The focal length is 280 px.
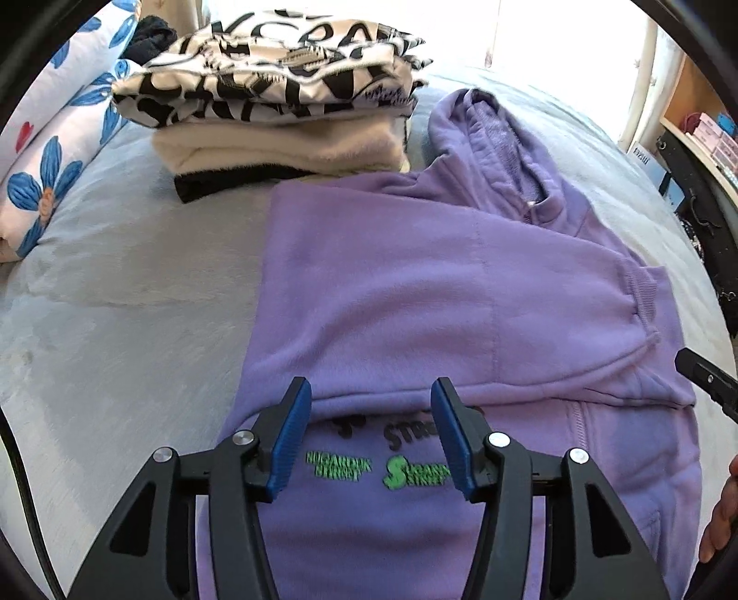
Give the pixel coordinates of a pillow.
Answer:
(51, 157)

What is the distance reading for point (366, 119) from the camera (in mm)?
197

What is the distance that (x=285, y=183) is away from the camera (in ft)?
0.705

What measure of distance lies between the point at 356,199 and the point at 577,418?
232 millimetres

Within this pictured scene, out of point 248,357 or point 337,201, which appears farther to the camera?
point 337,201

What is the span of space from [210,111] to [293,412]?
23.9cm

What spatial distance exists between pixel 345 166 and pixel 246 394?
0.202 m

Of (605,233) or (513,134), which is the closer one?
(605,233)

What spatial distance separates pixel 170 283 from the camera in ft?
0.591

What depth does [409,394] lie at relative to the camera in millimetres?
141

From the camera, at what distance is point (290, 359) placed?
148mm

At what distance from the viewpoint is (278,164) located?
0.229m

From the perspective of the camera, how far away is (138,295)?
6.83 inches

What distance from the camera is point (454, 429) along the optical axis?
0.084m

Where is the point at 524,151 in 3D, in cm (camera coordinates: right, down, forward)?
(20.5, -21.1, 28.4)

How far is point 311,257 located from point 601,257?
26.9cm

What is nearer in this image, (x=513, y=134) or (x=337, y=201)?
(x=337, y=201)

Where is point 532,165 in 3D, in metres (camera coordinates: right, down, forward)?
(0.202, -0.181, 0.269)
